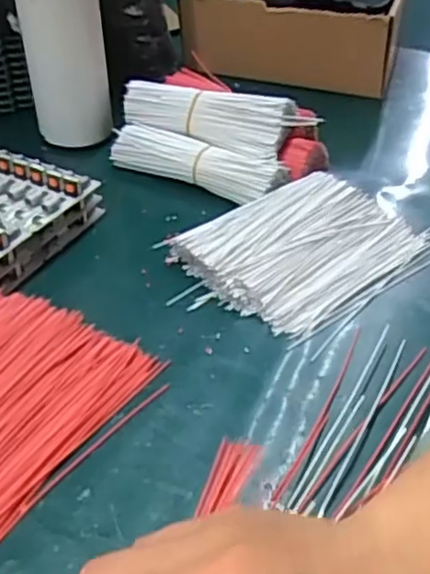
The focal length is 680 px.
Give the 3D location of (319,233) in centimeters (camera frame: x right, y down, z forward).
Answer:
(7.5, -3.8, 47.9)

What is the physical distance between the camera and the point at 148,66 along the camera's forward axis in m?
0.676

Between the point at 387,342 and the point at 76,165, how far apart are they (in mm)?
310

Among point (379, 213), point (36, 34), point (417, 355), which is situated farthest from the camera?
point (36, 34)

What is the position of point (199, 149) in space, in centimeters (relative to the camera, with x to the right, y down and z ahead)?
(-1.1, -10.9, 54.1)

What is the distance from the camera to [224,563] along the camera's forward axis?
8.40 inches

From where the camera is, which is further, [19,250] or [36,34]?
[36,34]

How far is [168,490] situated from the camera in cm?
33.2

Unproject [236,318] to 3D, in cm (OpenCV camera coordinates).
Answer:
(1.4, 2.0, 43.6)

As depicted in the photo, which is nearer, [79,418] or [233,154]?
[79,418]

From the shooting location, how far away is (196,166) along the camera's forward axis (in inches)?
21.14

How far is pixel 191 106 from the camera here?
559 mm

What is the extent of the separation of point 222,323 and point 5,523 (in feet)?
0.568

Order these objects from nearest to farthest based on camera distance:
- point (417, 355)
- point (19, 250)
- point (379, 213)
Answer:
point (417, 355) < point (19, 250) < point (379, 213)

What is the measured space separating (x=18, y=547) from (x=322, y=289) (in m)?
0.240

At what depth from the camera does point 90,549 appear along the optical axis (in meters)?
0.308

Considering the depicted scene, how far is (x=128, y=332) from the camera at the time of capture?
1.362 ft

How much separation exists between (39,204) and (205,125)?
0.155 meters

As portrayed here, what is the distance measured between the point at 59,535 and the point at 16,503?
0.029 m

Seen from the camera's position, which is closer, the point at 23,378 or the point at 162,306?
the point at 23,378

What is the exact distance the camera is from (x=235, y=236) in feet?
1.542

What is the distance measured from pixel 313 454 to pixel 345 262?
164 mm

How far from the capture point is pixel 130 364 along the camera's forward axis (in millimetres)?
396
